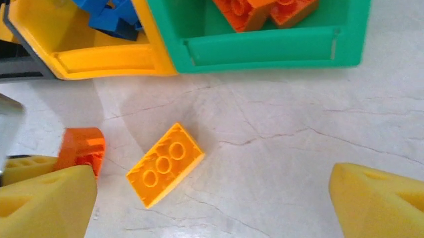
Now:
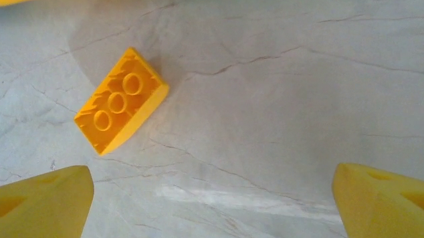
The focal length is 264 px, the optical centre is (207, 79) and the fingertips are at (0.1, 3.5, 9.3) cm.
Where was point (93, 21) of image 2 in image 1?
[143, 93]
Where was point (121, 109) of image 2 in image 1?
[166, 171]
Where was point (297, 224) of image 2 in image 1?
out of view
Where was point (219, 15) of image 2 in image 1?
[246, 98]
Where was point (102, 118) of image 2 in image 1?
[150, 176]
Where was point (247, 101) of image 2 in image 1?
[267, 169]
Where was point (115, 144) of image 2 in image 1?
[159, 198]
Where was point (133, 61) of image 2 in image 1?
[179, 132]
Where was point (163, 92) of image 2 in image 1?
[201, 158]
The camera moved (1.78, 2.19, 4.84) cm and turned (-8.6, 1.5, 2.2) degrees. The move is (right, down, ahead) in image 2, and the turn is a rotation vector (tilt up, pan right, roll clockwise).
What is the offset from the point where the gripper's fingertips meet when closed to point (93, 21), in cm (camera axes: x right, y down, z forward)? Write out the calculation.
Same point in image 1: (143, 93)
Lens distortion: small
With the camera's turn undone = (143, 93) rotated by (8.6, -1.5, -2.2) degrees = (135, 56)
Shift in x = 135 − 93 = 42 px
Pixels from centre = 135 − 207 = -72 px
Depth = (focal length × move right − pixels from centre × move ahead) / shift = (264 × 1.78 − (-72) × 4.84) / 42 = (469.92 − (-348.48)) / 42 = 818.4 / 42 = 19.5 cm
Right of the camera = (x − centre x) × depth / focal length = (93 − 207) × 19.5 / 264 = -8.4 cm
Down from the camera = (y − centre y) × depth / focal length = (21 − 79) × 19.5 / 264 = -4.3 cm
Offset = (right, down, depth) − fingertips = (-8.4, -4.3, 19.5) − (0.1, 3.5, 9.3) = (-8.5, -7.8, 10.2) cm
Is that point where the fingertips would close? no
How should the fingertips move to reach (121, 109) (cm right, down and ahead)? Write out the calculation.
Same point in image 1: (166, 171)
Lens distortion: small
With the camera's turn undone = (166, 171) rotated by (8.6, -1.5, -2.2) degrees = (163, 130)
Shift in x = 163 − 121 = 42 px
Pixels from centre = 163 − 207 = -44 px
Depth = (focal length × move right − pixels from centre × move ahead) / shift = (264 × 1.78 − (-44) × 4.84) / 42 = (469.92 − (-212.96)) / 42 = 682.88 / 42 = 16.3 cm
Right of the camera = (x − centre x) × depth / focal length = (121 − 207) × 16.3 / 264 = -5.3 cm
Down from the camera = (y − centre y) × depth / focal length = (109 − 79) × 16.3 / 264 = 1.9 cm
Offset = (right, down, depth) − fingertips = (-5.3, 1.9, 16.3) − (0.1, 3.5, 9.3) = (-5.4, -1.6, 7.0) cm
Is that point where the fingertips would close? no
